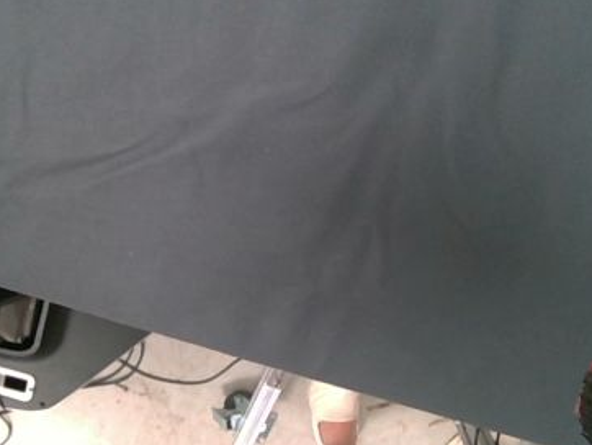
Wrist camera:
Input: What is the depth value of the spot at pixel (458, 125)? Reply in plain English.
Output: 26.9 centimetres from the camera.
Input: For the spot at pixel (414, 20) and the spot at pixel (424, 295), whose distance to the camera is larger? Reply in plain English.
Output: It would be the spot at pixel (424, 295).
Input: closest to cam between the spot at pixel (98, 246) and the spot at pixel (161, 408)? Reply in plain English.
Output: The spot at pixel (98, 246).
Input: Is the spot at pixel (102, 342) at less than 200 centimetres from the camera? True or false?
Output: true
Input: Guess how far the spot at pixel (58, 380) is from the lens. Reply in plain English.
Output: It's roughly 100.4 centimetres from the lens.
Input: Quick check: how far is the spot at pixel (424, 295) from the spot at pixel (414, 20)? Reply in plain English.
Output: Somewhere around 12.5 centimetres.
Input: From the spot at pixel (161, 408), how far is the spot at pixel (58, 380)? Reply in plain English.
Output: About 53.6 centimetres apart.
